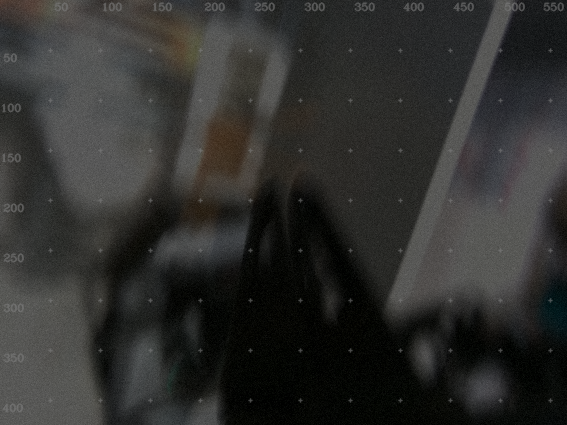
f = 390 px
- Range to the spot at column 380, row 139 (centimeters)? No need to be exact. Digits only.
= 35
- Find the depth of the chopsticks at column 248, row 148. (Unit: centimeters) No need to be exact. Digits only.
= 47
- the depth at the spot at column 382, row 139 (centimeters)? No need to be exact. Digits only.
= 34
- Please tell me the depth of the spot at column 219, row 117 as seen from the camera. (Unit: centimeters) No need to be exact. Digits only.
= 46
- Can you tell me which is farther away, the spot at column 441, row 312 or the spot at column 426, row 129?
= spot at column 441, row 312
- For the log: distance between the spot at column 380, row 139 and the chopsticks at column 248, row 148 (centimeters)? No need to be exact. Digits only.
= 18
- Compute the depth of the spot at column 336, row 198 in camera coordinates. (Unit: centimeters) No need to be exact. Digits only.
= 38
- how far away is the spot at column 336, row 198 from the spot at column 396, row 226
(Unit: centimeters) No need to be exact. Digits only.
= 9
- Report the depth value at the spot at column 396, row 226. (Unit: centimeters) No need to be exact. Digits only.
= 31
